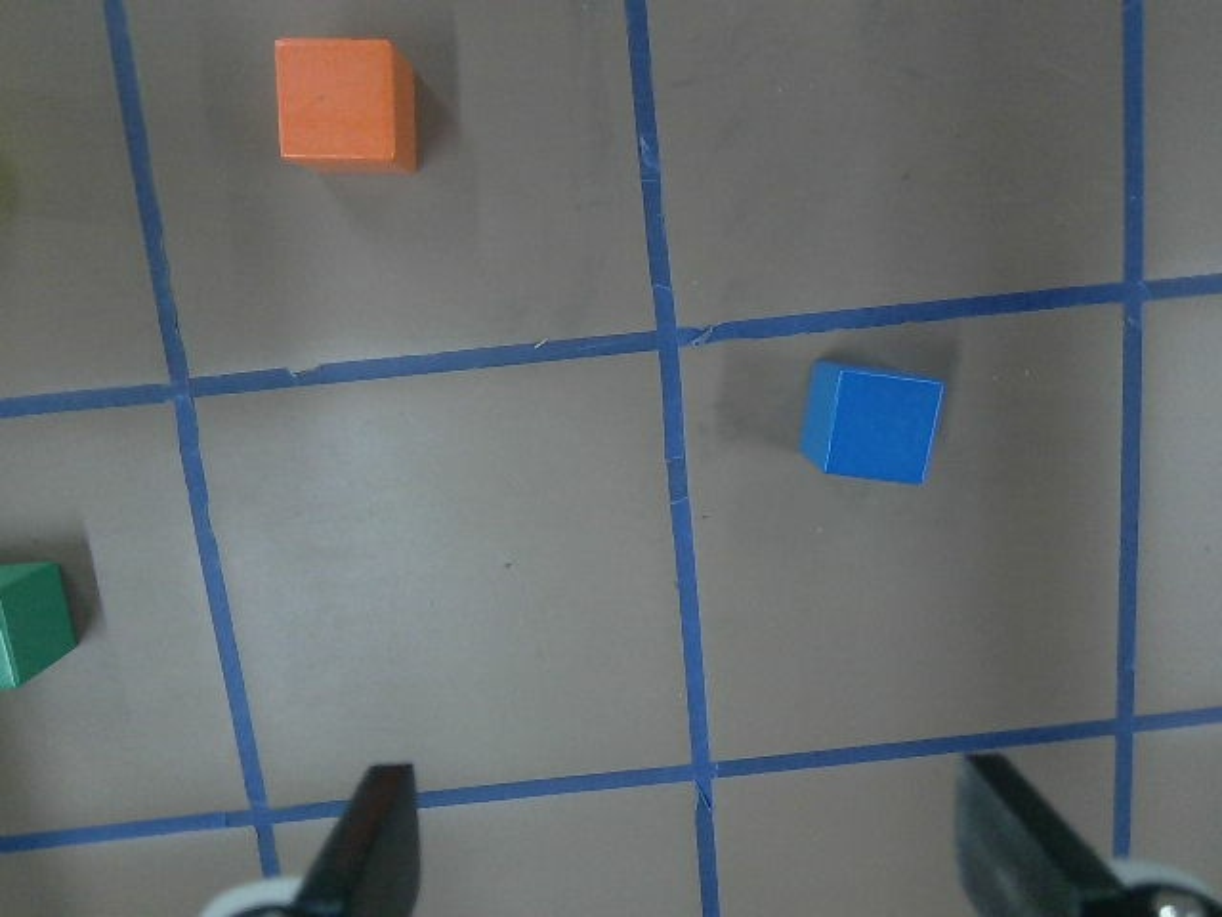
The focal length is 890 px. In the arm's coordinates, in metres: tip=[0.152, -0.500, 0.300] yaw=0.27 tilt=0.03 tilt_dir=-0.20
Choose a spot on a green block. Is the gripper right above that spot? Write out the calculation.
Green block: at (35, 625)
Going straight down, the gripper lands at: (626, 498)
Error right in the image ~ -0.294 m
Error up in the image ~ -0.050 m
Image right, in the arm's axes = (cos(yaw), sin(yaw)) = (cos(0.27), sin(0.27)) = (0.964, 0.267)
Image up, in the arm's axes = (-sin(yaw), cos(yaw)) = (-0.267, 0.964)
Move = error right * image right + error up * image up = -0.294 * (0.964, 0.267) + (-0.050) * (-0.267, 0.964) = (-0.270, -0.127) m
New position = tip + move = (0.152, -0.500) + (-0.270, -0.127) = (-0.118, -0.627) m
Distance to move = sqrt((-0.270)**2 + (-0.127)**2) = 0.298 m
Lined up (within 0.02 m)? 0.298 >= 0.02, so no
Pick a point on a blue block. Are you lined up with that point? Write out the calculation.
Blue block: at (871, 419)
Going straight down, the gripper lands at: (626, 498)
Error right in the image ~ 0.111 m
Error up in the image ~ 0.043 m
Image right, in the arm's axes = (cos(yaw), sin(yaw)) = (cos(0.27), sin(0.27)) = (0.964, 0.267)
Image up, in the arm's axes = (-sin(yaw), cos(yaw)) = (-0.267, 0.964)
Move = error right * image right + error up * image up = 0.111 * (0.964, 0.267) + 0.043 * (-0.267, 0.964) = (0.096, 0.071) m
New position = tip + move = (0.152, -0.500) + (0.096, 0.071) = (0.248, -0.429) m
Distance to move = sqrt(0.096**2 + 0.071**2) = 0.119 m
Lined up (within 0.02 m)? 0.119 >= 0.02, so no
